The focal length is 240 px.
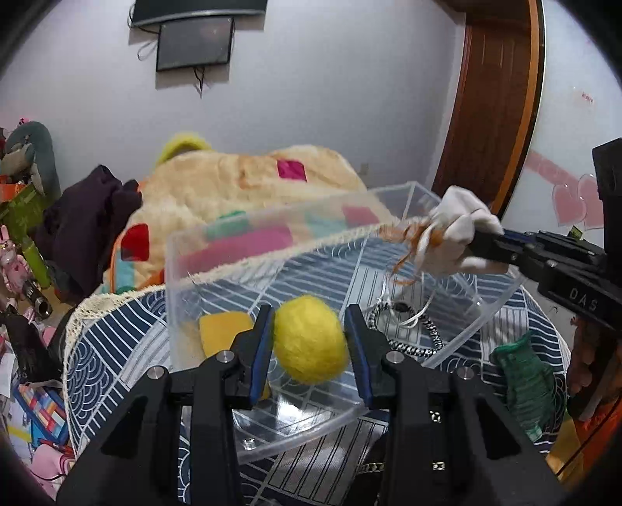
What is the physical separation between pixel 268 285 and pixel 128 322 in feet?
0.497

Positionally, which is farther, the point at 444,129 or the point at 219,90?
the point at 444,129

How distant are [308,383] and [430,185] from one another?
249.8 centimetres

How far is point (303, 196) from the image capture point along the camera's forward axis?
1.847 ft

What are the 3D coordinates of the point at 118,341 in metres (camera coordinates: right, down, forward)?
(-0.182, 0.084, 0.158)

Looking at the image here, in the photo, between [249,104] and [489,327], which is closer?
[489,327]

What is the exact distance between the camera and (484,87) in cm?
122.8

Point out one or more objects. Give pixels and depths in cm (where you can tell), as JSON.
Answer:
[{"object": "clear box", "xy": [272, 230]}, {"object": "yellow sponge", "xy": [224, 331], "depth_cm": 15.0}, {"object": "yellow ball", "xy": [311, 339], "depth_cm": 10.3}]

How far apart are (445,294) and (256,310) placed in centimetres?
19.1

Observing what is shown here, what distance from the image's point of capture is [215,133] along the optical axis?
1.171 meters

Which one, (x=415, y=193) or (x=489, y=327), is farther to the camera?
(x=415, y=193)

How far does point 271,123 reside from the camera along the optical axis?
4.181 feet

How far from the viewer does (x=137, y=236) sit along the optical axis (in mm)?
415

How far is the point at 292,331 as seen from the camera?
0.349 ft

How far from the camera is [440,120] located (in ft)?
5.730

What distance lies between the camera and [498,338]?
0.180 meters

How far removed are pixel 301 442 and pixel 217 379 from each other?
0.146 feet

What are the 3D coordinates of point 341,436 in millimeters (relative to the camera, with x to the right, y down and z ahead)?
(20, 125, 126)
